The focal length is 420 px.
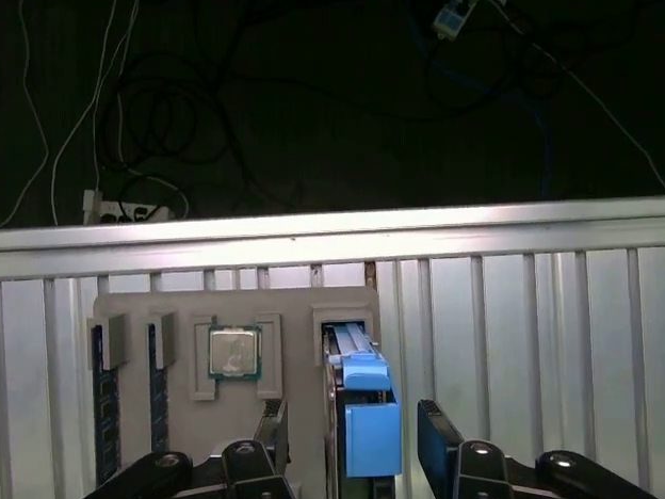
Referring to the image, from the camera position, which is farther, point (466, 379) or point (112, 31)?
point (112, 31)

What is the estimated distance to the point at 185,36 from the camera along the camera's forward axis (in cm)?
113.9

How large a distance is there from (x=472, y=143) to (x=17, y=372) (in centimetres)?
111.1

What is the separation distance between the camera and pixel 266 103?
1.14m

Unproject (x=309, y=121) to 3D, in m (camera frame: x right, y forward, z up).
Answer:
(-0.062, 1.137, 0.346)

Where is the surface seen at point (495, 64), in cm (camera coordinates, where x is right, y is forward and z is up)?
(44.5, 115.1, 50.6)

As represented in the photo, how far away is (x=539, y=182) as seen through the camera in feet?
3.79

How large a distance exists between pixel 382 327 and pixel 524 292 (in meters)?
0.11

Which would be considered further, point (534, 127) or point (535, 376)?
point (534, 127)

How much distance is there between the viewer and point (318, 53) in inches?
44.82

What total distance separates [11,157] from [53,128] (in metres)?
0.14

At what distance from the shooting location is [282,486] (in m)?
0.09

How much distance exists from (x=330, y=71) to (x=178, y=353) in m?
1.01

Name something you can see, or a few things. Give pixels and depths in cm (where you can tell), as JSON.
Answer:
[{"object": "disk", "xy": [352, 349]}, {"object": "ribbed aluminium table", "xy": [522, 312], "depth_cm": 31.6}, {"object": "processor chip", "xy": [236, 353], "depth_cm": 29.1}, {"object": "grey fixture tray", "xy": [299, 312], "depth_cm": 30.5}]

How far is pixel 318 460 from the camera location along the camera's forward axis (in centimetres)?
30.4

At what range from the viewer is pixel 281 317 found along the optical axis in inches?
11.94

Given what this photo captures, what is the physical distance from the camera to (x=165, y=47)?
1.14 m
